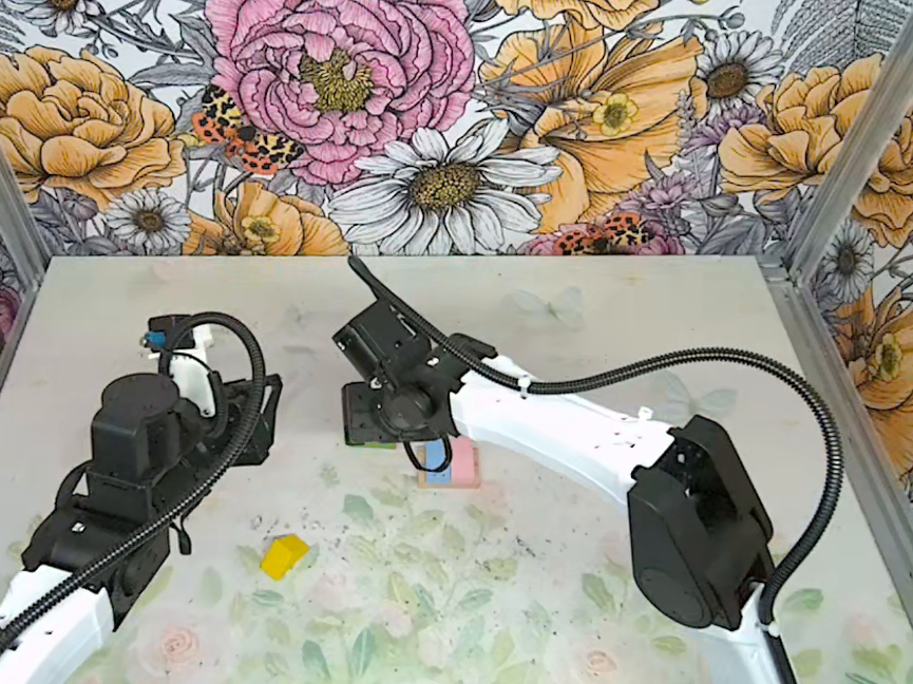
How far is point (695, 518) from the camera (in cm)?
54.4
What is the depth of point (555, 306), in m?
1.178
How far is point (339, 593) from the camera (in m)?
0.904
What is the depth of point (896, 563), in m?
0.949
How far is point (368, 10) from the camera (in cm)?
96.3
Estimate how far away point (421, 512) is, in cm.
96.8
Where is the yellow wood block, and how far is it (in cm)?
(288, 551), 91.9 cm
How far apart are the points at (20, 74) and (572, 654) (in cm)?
95.6
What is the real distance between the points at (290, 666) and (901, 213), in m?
0.952
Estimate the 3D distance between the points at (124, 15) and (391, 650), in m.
0.796
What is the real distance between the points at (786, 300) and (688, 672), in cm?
62.8
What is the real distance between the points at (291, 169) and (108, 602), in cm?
72.7
